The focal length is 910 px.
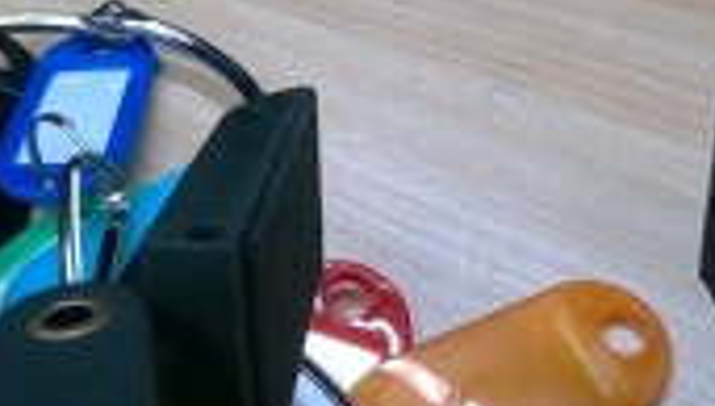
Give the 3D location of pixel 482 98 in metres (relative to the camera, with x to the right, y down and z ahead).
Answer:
(0.023, -0.019, 0.160)

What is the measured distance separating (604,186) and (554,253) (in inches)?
0.61

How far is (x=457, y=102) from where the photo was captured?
16.1 centimetres

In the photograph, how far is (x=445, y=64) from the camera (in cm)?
16.7

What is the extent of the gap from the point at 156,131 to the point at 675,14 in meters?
0.10

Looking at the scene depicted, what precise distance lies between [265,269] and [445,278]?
69 millimetres

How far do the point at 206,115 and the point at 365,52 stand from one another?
32 mm

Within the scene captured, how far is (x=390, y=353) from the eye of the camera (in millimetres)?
130

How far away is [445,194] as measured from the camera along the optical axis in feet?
0.49

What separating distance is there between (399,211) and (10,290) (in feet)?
0.19

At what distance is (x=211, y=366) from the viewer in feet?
0.24

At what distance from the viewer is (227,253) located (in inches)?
2.82

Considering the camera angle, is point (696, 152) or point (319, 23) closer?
point (696, 152)

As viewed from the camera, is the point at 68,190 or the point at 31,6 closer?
the point at 68,190

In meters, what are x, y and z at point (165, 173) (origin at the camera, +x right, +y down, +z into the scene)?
(-0.031, -0.005, 0.150)

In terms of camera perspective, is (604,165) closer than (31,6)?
Yes

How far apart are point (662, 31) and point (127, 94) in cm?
9.8

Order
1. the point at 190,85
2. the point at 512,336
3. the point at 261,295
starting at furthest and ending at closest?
the point at 190,85 > the point at 512,336 > the point at 261,295

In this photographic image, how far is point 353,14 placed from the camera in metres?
0.18

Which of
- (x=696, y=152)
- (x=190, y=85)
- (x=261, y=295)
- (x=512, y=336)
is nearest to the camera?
(x=261, y=295)

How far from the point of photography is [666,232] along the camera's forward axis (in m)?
0.14

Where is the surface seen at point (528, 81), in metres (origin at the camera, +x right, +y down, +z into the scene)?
(0.031, -0.022, 0.161)

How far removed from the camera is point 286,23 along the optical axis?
0.18m
